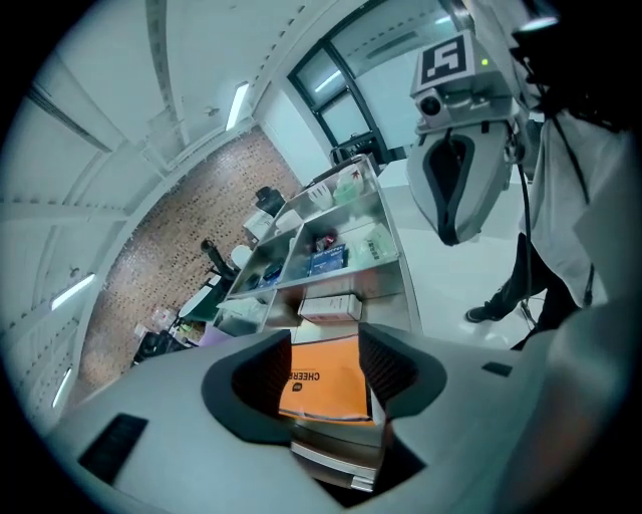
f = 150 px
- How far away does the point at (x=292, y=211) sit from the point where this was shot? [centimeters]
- 51.3 cm
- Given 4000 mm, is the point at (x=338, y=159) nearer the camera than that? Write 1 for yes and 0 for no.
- 1
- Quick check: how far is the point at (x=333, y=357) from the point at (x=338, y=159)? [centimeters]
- 253.8 cm
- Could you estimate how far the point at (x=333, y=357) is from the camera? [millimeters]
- 136 mm
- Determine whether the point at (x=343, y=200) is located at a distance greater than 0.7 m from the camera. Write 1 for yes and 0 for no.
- 0
